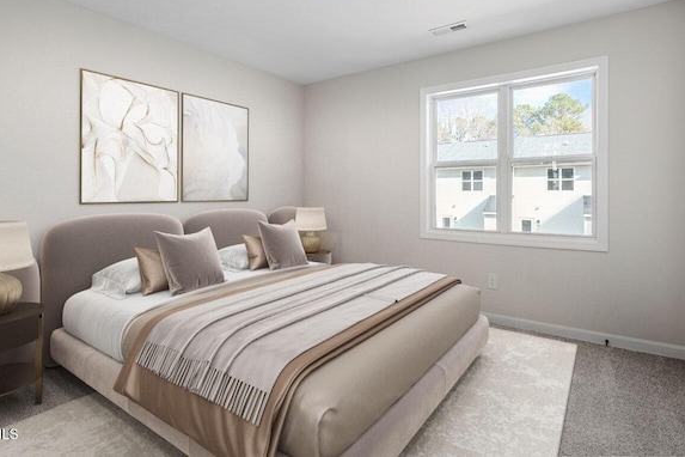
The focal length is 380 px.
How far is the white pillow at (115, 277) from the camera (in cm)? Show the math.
Endpoints: (91, 277), (141, 278)
Real size ≈ 34.0 cm
Size in the image = √((141 − 91)² + (278 − 277)²) = 50 px
Depth = focal length × real size ÷ size in the image = 380 × 34.0 ÷ 50 = 258.4 cm
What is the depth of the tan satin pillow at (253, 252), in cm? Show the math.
Endpoints: (252, 235), (258, 269)
Real size ≈ 30.6 cm
Size in the image = √((258 − 252)² + (269 − 235)²) = 35 px
Depth = focal length × real size ÷ size in the image = 380 × 30.6 ÷ 35 = 332.2 cm
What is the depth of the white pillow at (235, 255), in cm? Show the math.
Endpoints: (218, 256), (248, 256)
Real size ≈ 26.3 cm
Size in the image = 248 − 218 = 30 px
Depth = focal length × real size ÷ size in the image = 380 × 26.3 ÷ 30 = 333.1 cm
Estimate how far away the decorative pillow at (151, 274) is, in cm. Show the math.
Endpoints: (147, 248), (155, 293)
Real size ≈ 31.4 cm
Size in the image = √((155 − 147)² + (293 − 248)²) = 46 px
Depth = focal length × real size ÷ size in the image = 380 × 31.4 ÷ 46 = 259.4 cm
